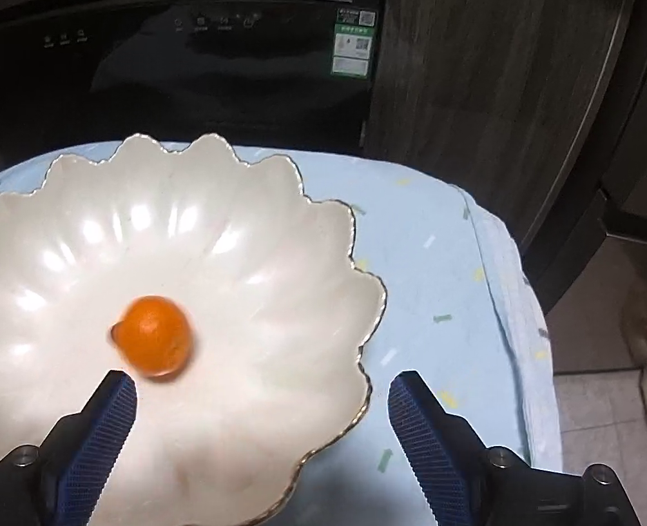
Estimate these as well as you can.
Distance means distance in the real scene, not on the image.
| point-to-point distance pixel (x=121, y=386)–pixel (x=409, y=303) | 0.220 m |
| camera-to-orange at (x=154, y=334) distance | 0.188 m |
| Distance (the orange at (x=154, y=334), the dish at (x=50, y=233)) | 0.148 m |
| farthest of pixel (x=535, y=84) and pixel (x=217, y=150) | pixel (x=535, y=84) |
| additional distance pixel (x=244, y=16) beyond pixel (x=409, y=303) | 0.097 m |
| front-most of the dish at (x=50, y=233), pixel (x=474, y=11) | the dish at (x=50, y=233) |
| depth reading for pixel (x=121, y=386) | 0.095 m |
